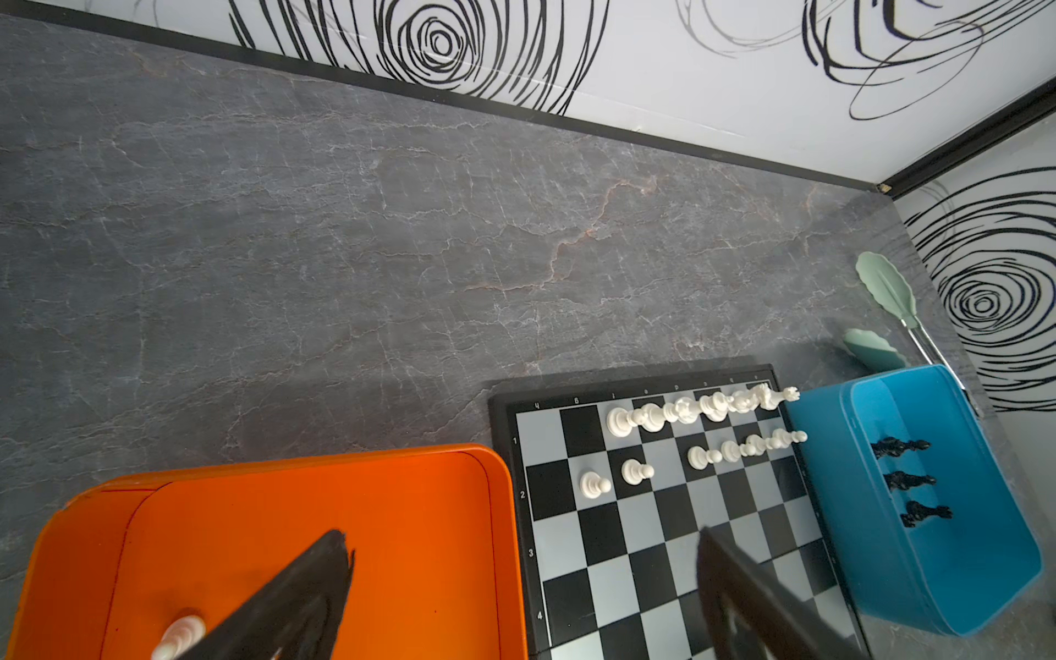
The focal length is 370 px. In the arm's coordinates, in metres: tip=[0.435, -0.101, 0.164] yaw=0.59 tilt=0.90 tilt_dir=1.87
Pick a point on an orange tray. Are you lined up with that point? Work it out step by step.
Orange tray: at (163, 546)
Where the gripper would land if lowered straight down: (437, 517)
Error right in the picture ≈ -0.133 m
Error up in the picture ≈ -0.010 m
Picture right, in the arm's axes = (cos(yaw), sin(yaw)) = (cos(0.59), sin(0.59)) = (0.831, 0.556)
Picture up, in the arm's axes = (-sin(yaw), cos(yaw)) = (-0.556, 0.831)
Move = error right · picture right + error up · picture up = -0.133 · (0.831, 0.556) + (-0.010) · (-0.556, 0.831) = (-0.105, -0.082) m
Goal = tip + move = (0.435, -0.101) + (-0.105, -0.082) = (0.330, -0.183) m
Distance to move = √((-0.105)² + (-0.082)²) = 0.133 m
Lined up (within 0.02 m)? 0.133 ≥ 0.02, so no
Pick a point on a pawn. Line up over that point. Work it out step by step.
Pawn: at (595, 484)
Where the gripper would land if lowered straight down: (437, 517)
Error right in the picture ≈ 0.099 m
Error up in the picture ≈ 0.017 m
Picture right, in the arm's axes = (cos(yaw), sin(yaw)) = (cos(0.59), sin(0.59)) = (0.831, 0.556)
Picture up, in the arm's axes = (-sin(yaw), cos(yaw)) = (-0.556, 0.831)
Move = error right · picture right + error up · picture up = 0.099 · (0.831, 0.556) + 0.017 · (-0.556, 0.831) = (0.073, 0.069) m
Goal = tip + move = (0.435, -0.101) + (0.073, 0.069) = (0.508, -0.032) m
Distance to move = √(0.073² + 0.069²) = 0.100 m
Lined up before moving (within 0.02 m)? 0.100 ≥ 0.02, so no
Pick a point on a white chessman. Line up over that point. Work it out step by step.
White chessman: at (768, 397)
Where the gripper would land if lowered straight down: (437, 517)
Error right in the picture ≈ 0.250 m
Error up in the picture ≈ 0.078 m
Picture right, in the arm's axes = (cos(yaw), sin(yaw)) = (cos(0.59), sin(0.59)) = (0.831, 0.556)
Picture up, in the arm's axes = (-sin(yaw), cos(yaw)) = (-0.556, 0.831)
Move = error right · picture right + error up · picture up = 0.250 · (0.831, 0.556) + 0.078 · (-0.556, 0.831) = (0.164, 0.204) m
Goal = tip + move = (0.435, -0.101) + (0.164, 0.204) = (0.599, 0.103) m
Distance to move = √(0.164² + 0.204²) = 0.262 m
Lined up before moving (within 0.02 m)? 0.262 ≥ 0.02, so no
